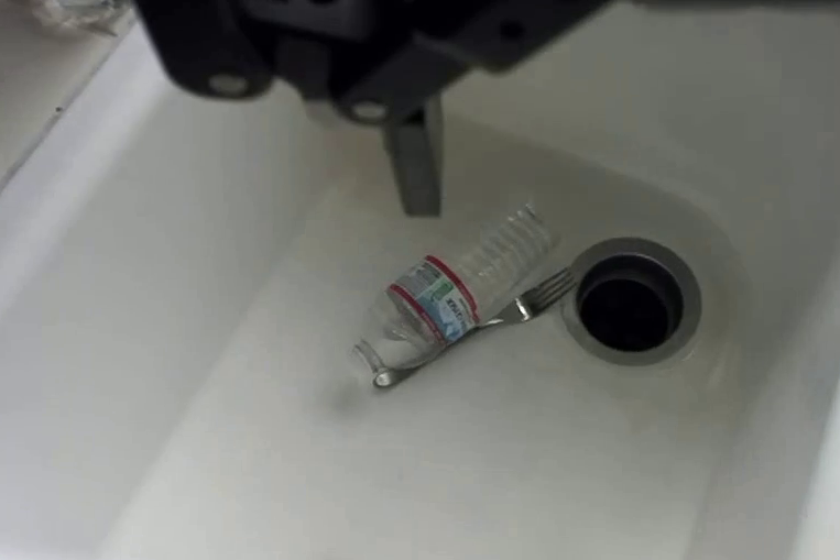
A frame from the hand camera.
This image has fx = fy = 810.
width of the drain at (634,313) in scene: 6.7 centimeters.
